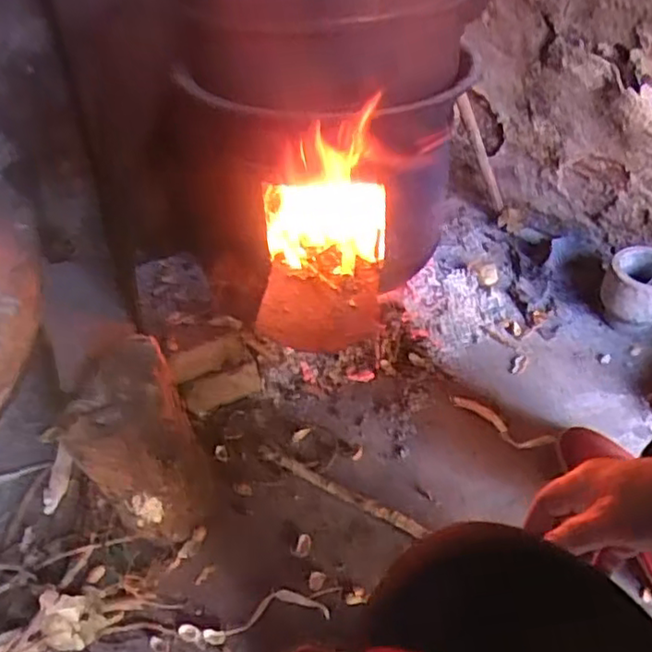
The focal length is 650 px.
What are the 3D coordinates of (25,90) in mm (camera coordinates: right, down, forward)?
(-457, -358, 982)

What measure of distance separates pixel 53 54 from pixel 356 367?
66.3 centimetres

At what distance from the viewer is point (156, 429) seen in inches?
27.68

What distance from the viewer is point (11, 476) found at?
0.866 metres

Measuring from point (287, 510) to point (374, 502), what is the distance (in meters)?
0.114

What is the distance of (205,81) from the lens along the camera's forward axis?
31.37 inches

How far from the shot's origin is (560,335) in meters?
1.029

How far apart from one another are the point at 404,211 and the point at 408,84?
0.185m

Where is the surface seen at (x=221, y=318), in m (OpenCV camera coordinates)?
(-0.144, -0.011, 0.886)

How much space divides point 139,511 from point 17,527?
0.635 ft

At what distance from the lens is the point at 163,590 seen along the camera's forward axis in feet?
2.440

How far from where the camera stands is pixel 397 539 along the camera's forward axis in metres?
0.796

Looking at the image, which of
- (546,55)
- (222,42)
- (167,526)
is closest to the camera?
(222,42)

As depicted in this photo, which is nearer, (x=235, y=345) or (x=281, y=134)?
(x=281, y=134)

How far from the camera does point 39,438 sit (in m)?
0.910

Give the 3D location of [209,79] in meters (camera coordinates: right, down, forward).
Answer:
(-0.140, -0.296, 0.777)

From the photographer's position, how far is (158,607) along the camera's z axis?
0.733 metres

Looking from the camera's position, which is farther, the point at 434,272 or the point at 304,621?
the point at 434,272

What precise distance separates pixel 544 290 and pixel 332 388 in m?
0.408

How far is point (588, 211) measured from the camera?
1106mm

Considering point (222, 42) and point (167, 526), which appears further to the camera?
point (167, 526)

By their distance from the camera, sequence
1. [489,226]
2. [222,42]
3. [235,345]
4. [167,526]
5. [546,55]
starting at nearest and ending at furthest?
1. [222,42]
2. [167,526]
3. [235,345]
4. [546,55]
5. [489,226]

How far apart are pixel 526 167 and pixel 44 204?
0.849 meters
